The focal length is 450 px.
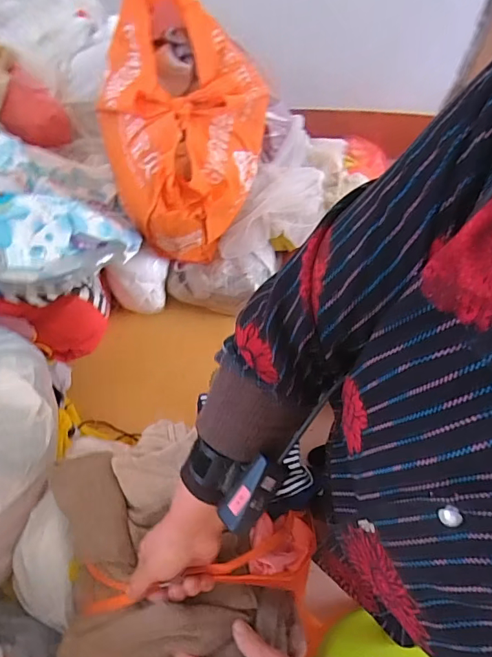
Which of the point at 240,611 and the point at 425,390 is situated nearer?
the point at 425,390

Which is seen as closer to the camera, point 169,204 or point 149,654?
point 149,654

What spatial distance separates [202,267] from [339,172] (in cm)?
32.7

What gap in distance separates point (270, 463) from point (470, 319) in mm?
210

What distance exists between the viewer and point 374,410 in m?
0.29

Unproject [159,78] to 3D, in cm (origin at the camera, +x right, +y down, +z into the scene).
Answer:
(-13.0, -36.9, 72.8)

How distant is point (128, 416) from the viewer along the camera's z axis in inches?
33.39

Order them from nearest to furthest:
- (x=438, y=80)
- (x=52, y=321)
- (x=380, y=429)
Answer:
(x=380, y=429) → (x=52, y=321) → (x=438, y=80)

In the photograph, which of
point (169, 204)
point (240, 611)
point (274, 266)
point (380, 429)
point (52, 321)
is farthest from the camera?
point (274, 266)

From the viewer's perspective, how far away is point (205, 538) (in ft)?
1.35

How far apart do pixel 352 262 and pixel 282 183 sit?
61.9cm

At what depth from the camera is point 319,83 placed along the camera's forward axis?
180.4 centimetres

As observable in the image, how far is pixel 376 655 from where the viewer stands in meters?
0.78

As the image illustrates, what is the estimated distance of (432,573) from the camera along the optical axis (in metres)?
0.24

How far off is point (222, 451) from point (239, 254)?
534 millimetres

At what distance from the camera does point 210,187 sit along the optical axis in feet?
2.33

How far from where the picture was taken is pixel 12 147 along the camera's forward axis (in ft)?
2.34

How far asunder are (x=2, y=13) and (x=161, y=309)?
62.4 cm

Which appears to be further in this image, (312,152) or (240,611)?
(312,152)

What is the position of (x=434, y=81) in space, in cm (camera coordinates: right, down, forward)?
(74.0, -95.2, 189.7)

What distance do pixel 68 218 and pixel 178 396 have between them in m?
0.37

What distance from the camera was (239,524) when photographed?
356 mm

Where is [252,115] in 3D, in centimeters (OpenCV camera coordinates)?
(1.0, -33.5, 76.8)
